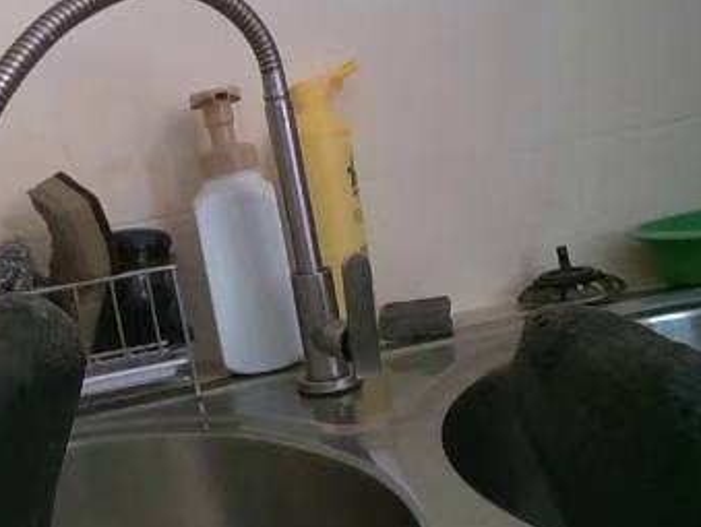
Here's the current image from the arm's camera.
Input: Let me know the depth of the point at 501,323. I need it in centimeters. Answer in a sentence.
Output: From the look of it, the point at 501,323 is 60.6 cm from the camera.
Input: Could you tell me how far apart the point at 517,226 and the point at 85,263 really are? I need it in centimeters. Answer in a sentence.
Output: The actual distance between the point at 517,226 and the point at 85,263 is close to 32.7 cm.
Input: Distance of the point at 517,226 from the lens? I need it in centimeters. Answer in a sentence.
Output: The estimated depth of the point at 517,226 from the camera is 65.6 cm.
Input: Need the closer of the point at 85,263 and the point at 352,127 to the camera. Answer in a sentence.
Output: Between the point at 85,263 and the point at 352,127, the one closer to the camera is the point at 85,263.
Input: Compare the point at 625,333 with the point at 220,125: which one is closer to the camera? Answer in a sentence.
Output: Depth-wise, of the point at 625,333 and the point at 220,125, the nearer is the point at 625,333.
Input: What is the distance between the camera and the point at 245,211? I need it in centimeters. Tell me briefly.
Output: The point at 245,211 sits 53.3 cm from the camera.
